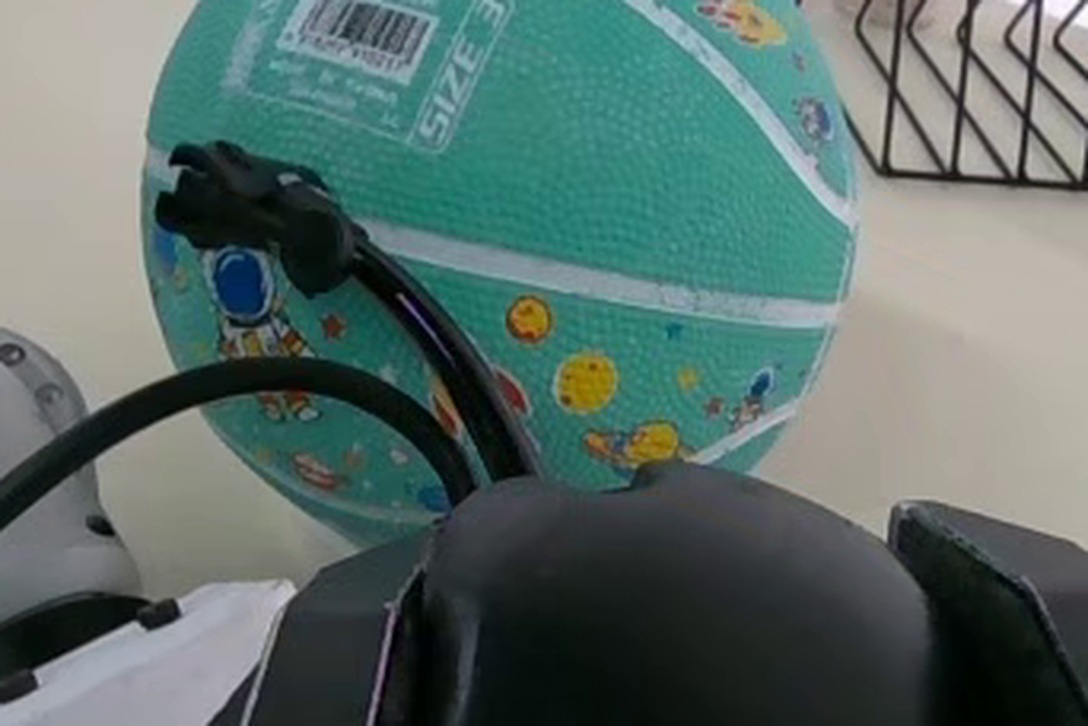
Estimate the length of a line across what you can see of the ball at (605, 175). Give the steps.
Real size ≈ 15.0 cm
Edge pixels: (176, 47), (852, 250)
Apparent size = √((852 - 176)² + (250 - 47)²) = 706 px
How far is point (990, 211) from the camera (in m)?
0.518
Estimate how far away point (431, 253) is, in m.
0.229
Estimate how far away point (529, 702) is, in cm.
6.7
